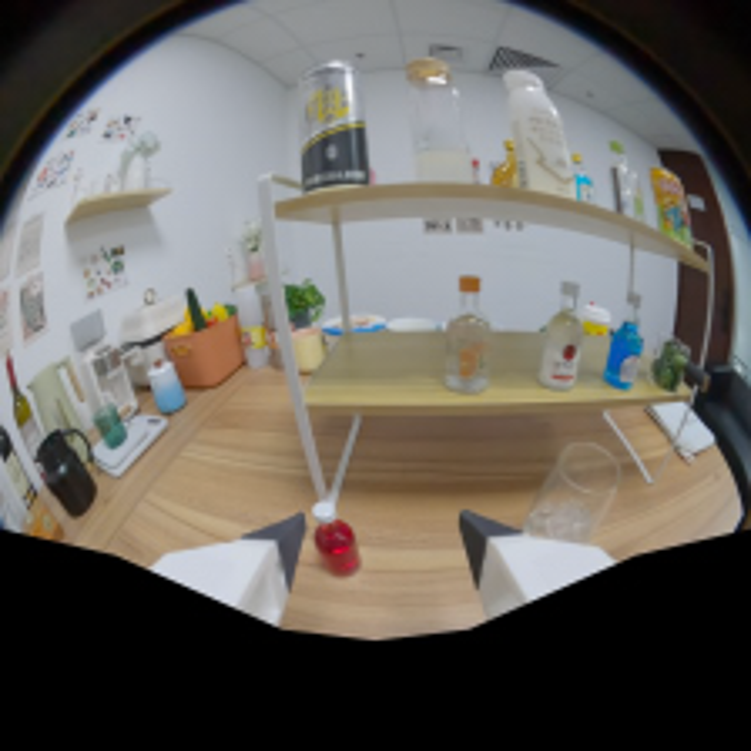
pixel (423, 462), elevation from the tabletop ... 0 cm
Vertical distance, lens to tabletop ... 29 cm
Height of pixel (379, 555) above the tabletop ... 0 cm
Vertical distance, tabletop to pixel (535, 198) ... 32 cm
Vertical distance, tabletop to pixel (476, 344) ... 20 cm
